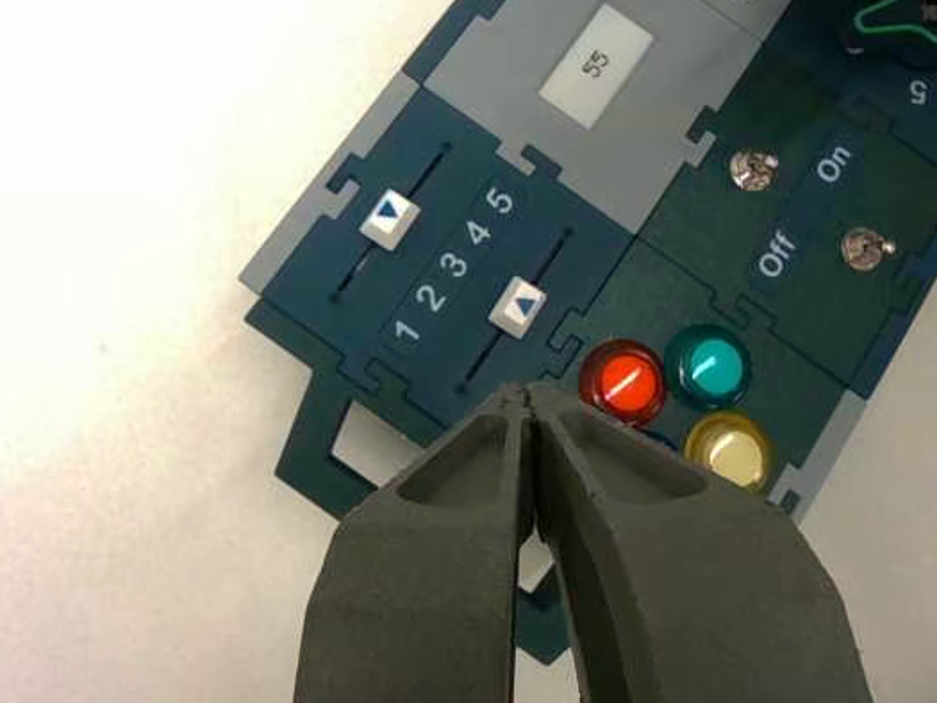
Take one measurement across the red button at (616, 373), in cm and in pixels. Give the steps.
Real size: about 3.1 cm
Edges: (588, 358), (663, 399)
Size in the image = sqrt((663 - 588)^2 + (399 - 358)^2) = 85 px
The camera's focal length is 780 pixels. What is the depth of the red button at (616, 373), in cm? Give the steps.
Distance = focal length * real size / size in the image = 780 * 3.1 / 85 = 28.4 cm
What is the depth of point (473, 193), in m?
0.292
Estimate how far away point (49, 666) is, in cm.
33.0
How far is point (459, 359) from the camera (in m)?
0.281
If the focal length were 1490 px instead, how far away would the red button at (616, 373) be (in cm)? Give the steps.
Distance = focal length * real size / size in the image = 1490 * 3.1 / 85 = 54.3 cm
